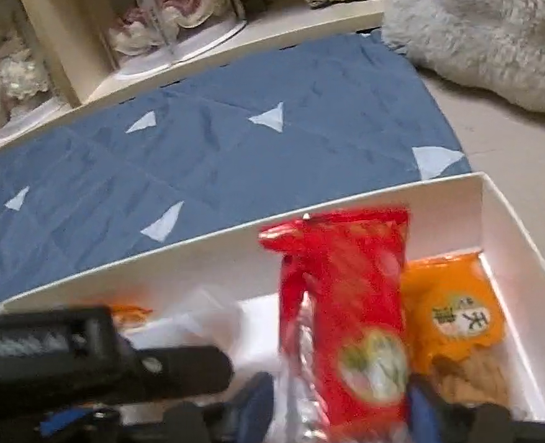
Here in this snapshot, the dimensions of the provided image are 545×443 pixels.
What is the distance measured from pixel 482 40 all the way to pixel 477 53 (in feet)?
0.042

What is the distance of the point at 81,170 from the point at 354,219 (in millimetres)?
373

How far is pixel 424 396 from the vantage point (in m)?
0.101

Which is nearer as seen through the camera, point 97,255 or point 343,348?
point 343,348

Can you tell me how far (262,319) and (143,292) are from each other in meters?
0.076

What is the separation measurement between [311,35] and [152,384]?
1.528 ft

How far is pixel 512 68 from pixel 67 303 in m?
0.362

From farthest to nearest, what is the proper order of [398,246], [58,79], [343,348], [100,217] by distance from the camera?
[58,79]
[100,217]
[398,246]
[343,348]

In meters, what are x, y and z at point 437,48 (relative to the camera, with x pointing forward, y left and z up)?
(0.363, -0.137, 0.154)

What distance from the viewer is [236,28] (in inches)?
23.02

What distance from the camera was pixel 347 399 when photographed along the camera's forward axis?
12.3 cm

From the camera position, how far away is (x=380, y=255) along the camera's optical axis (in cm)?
14.8

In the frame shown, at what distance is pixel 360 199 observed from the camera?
232 millimetres

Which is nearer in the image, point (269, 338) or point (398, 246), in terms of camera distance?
point (398, 246)

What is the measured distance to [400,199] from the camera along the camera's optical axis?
0.756 ft

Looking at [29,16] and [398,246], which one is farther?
[29,16]

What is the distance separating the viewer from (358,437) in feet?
0.386

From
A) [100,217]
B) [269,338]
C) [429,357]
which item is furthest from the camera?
[100,217]

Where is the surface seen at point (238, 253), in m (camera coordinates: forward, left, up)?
(0.254, 0.019, -0.017)

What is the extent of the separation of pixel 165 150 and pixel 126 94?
0.189 meters

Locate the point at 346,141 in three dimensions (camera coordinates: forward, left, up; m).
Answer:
(0.342, -0.054, 0.061)

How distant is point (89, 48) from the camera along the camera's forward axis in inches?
23.30

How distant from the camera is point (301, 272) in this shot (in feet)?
0.485
